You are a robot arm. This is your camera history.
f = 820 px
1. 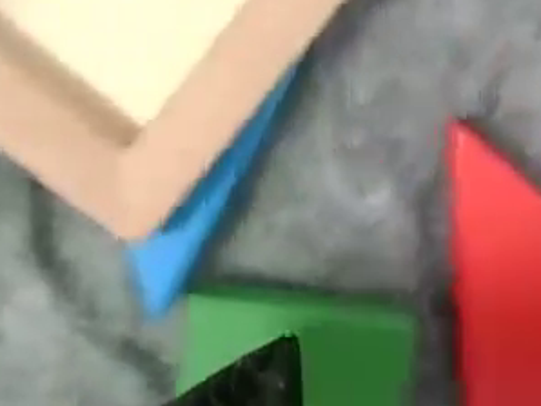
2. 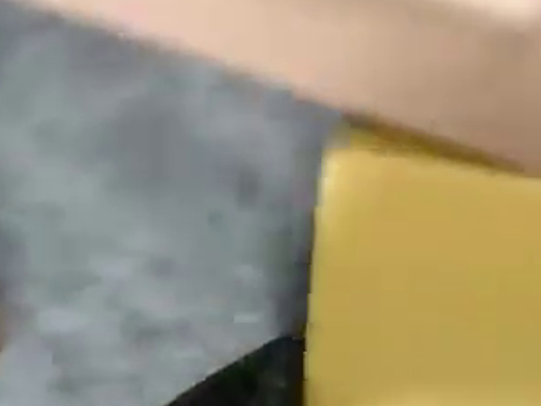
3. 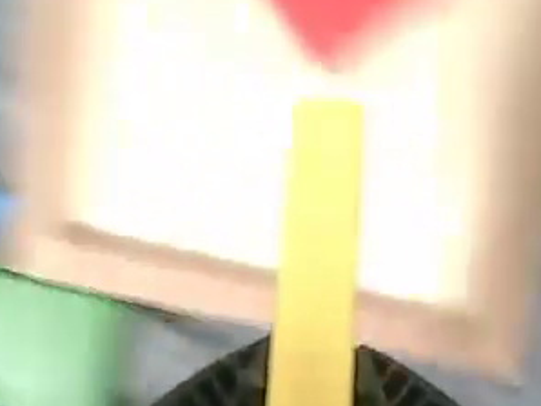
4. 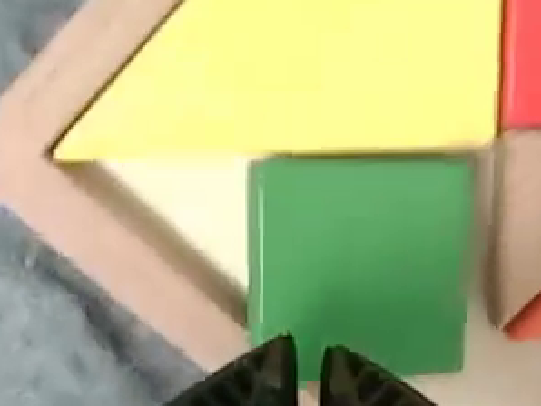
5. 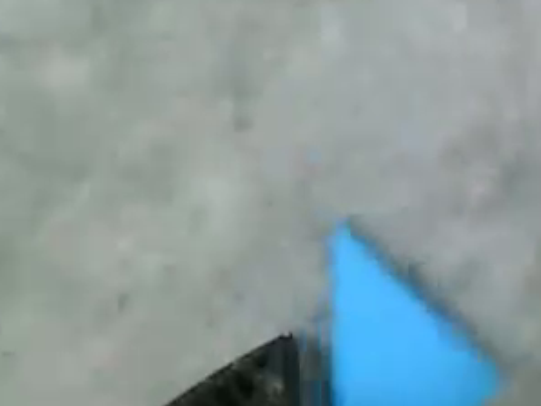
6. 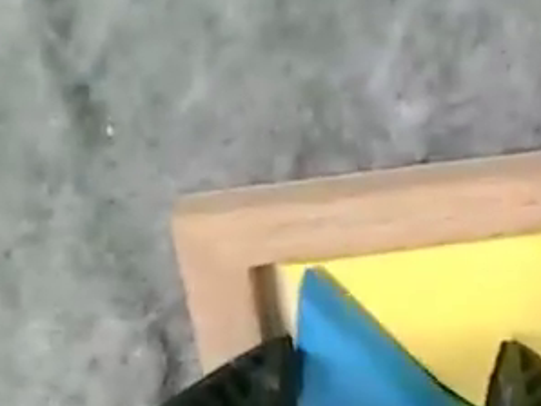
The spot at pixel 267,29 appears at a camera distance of 12.1 cm.
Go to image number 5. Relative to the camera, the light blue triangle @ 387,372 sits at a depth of 12.2 cm.
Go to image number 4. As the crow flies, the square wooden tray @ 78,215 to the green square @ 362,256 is 4.6 cm.
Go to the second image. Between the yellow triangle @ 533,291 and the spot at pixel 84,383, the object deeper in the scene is the spot at pixel 84,383.
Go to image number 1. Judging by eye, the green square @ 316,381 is 13.2 cm from the camera.
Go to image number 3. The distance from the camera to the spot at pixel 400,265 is 19.8 cm.
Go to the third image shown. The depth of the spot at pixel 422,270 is 19.8 cm.
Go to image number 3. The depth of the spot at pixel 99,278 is 20.1 cm.
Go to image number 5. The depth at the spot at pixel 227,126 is 12.1 cm.
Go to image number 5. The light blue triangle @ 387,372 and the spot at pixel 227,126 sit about 4.4 cm from each other.
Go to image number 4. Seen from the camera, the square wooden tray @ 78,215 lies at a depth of 13.5 cm.
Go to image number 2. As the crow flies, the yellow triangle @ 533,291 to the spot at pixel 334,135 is 3.4 cm.
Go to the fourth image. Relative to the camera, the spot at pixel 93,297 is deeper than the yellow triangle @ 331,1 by 2.2 cm.
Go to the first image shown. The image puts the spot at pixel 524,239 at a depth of 12.4 cm.
